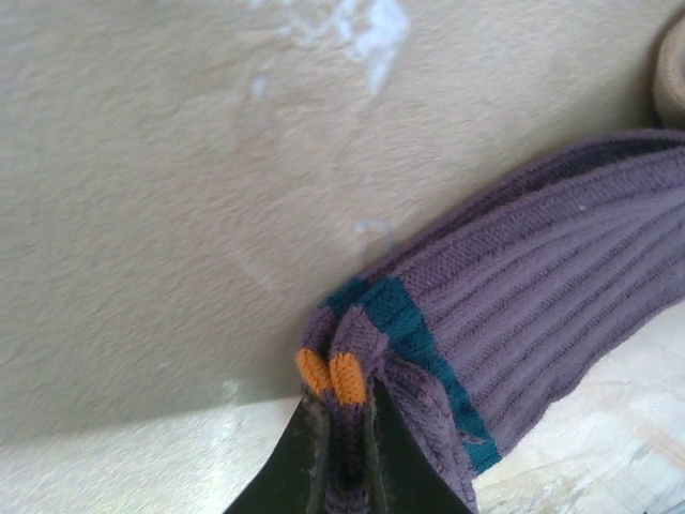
Estimate how far the counter at pixel (162, 161) lies from the socks at pixel (535, 290) in the physical scene.
(a) 156 mm
(b) 100 mm
Answer:
(b) 100 mm
Can you tell how far the spot at pixel (607, 322) is from the camera?
(a) 141 mm
(b) 236 mm
(c) 395 mm
(d) 661 mm
Answer:
(a) 141 mm
What's the range from the camera to the spot at pixel (614, 104)?
(a) 203 mm
(b) 103 mm
Answer:
(b) 103 mm
